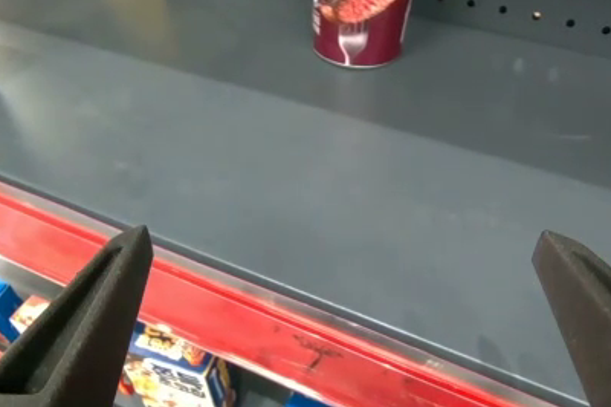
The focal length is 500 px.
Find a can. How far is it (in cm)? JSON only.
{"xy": [359, 9], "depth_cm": 34.6}
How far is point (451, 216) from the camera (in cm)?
29.7
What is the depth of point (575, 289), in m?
0.109
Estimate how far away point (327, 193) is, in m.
0.302
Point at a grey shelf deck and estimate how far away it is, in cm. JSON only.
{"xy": [368, 185], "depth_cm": 30.9}
